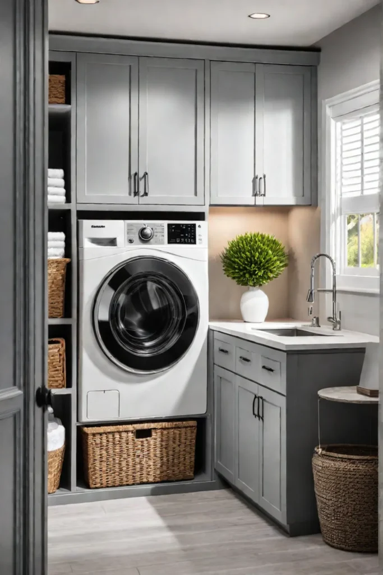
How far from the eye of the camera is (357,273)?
3979 millimetres

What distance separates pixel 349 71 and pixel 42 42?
94.8 inches

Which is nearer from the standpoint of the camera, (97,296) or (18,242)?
(18,242)

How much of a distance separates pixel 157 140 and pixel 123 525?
213 cm

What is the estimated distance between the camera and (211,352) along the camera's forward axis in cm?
418

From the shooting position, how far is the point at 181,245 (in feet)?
13.4

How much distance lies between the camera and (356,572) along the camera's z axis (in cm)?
296

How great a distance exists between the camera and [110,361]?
397 cm

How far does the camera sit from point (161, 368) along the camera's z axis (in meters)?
4.05

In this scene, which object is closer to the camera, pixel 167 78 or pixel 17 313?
pixel 17 313

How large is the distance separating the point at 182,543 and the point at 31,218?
2.01 m

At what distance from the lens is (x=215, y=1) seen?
3.52 metres

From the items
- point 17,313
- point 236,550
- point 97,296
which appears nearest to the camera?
point 17,313

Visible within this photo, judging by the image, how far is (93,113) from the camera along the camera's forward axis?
158 inches

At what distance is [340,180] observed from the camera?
416 cm

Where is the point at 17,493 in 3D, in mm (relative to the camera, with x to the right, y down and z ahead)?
(-468, 553, 1889)

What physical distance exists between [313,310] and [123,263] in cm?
127

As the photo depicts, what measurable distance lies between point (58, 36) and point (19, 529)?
9.51 ft

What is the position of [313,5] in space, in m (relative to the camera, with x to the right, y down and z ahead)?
(0.62, -1.44, 3.59)

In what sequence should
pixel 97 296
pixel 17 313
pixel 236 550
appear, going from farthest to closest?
pixel 97 296 > pixel 236 550 > pixel 17 313

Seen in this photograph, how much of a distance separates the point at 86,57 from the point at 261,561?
2.80 metres

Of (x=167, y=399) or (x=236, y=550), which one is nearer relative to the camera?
(x=236, y=550)

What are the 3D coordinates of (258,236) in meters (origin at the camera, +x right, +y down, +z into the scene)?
(0.41, -0.31, 4.29)
